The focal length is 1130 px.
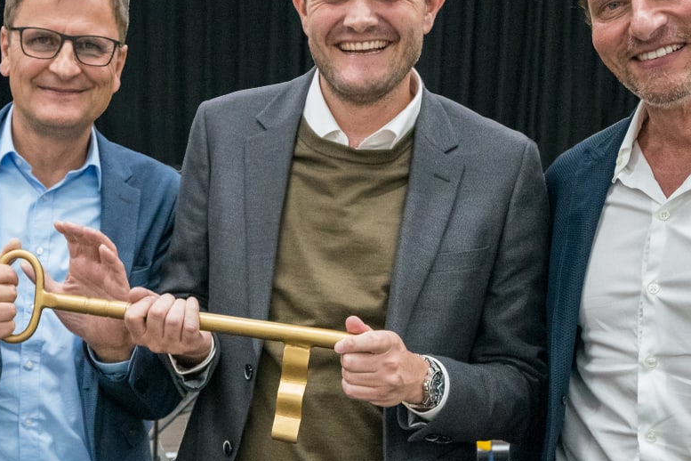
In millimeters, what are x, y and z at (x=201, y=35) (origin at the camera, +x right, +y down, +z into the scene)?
(-1234, -1650, 9727)

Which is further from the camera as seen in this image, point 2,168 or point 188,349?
point 2,168

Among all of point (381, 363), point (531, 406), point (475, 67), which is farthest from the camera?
point (475, 67)

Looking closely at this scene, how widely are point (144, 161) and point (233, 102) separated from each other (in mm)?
226

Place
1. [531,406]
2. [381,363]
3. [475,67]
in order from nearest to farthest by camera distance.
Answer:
[381,363] → [531,406] → [475,67]

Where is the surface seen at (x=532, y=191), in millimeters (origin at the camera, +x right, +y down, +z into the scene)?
(291, -57, 1884)

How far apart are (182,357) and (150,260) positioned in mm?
269

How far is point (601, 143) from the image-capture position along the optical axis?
6.12 ft

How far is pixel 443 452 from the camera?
1.78 metres

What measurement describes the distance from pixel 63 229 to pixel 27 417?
1.49 ft

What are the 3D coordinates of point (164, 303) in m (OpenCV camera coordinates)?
(-0.25, 0.10, 1.53)

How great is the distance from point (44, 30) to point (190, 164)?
1.05 feet

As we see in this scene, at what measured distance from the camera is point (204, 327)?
1.51 metres

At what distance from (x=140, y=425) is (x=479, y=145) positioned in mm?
728

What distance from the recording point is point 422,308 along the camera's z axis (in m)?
1.76

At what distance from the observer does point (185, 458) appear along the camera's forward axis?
180 centimetres

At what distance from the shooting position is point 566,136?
35.0ft

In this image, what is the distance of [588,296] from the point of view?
1.76 metres

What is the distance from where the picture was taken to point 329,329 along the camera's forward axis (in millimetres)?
1707

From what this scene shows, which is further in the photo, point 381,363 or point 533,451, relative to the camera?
point 533,451

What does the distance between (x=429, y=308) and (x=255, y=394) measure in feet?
0.99

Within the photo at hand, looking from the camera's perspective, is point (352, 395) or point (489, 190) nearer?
point (352, 395)

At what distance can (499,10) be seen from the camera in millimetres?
10416
